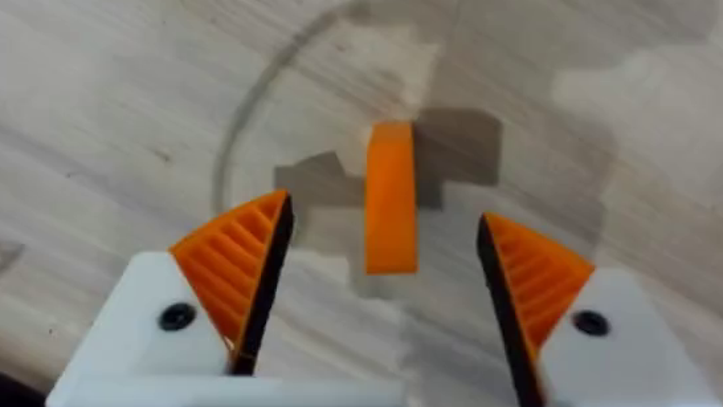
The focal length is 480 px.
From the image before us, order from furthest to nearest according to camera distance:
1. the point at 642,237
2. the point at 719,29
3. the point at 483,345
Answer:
the point at 483,345, the point at 642,237, the point at 719,29

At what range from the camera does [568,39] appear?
0.739ft

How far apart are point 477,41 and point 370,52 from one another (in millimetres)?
52

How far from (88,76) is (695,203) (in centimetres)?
32.2

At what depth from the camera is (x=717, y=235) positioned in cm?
25.2

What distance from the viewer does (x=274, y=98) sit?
0.248 metres

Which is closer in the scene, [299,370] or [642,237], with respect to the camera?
[642,237]

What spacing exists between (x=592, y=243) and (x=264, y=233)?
18.1 cm

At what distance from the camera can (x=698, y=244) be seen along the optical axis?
0.837ft

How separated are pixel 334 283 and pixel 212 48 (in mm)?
143

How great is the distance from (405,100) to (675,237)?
162 mm

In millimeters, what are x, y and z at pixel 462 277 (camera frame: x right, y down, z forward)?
(58, 42, 275)

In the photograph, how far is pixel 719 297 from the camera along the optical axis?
0.265 metres

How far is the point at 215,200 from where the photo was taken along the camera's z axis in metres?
0.272

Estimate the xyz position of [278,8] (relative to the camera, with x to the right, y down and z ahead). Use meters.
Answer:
(-0.040, -0.093, 0.232)

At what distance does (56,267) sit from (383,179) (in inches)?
8.91

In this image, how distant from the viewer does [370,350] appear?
0.298 m

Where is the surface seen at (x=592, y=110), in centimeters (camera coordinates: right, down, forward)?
(11.4, -4.6, 23.6)

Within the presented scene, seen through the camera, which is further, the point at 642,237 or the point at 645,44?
the point at 642,237

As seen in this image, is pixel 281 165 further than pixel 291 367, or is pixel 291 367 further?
pixel 291 367

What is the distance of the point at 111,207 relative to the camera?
0.279m

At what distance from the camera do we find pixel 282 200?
18.8 cm

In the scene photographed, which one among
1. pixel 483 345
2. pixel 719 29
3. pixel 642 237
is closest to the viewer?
pixel 719 29
